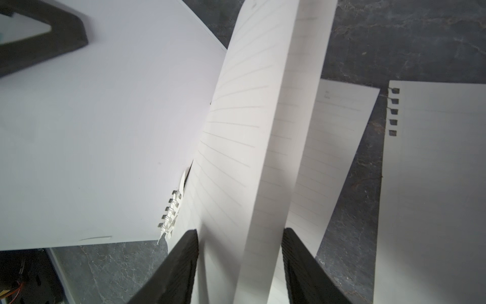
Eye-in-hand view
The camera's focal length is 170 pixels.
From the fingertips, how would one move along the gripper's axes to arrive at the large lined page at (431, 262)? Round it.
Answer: 15 cm to the right; 5 cm down; 2 cm forward.
